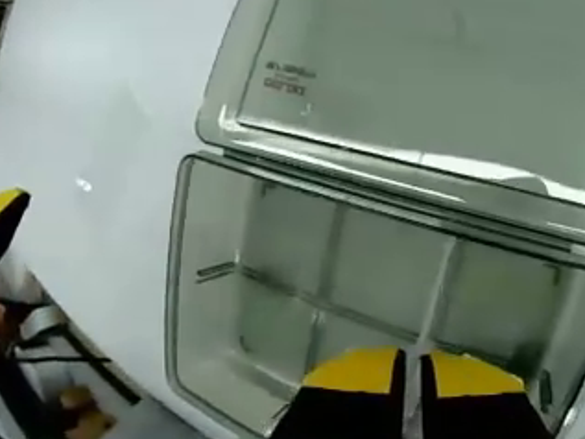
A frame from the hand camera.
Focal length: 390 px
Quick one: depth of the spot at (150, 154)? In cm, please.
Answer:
23.7 cm.
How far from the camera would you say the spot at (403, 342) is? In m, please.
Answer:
0.159 m.
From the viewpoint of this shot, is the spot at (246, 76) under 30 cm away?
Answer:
Yes.
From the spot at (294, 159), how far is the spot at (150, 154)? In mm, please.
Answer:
139 mm.
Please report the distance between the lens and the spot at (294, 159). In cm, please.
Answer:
13.5 cm.
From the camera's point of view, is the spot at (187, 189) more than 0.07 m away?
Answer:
Yes.
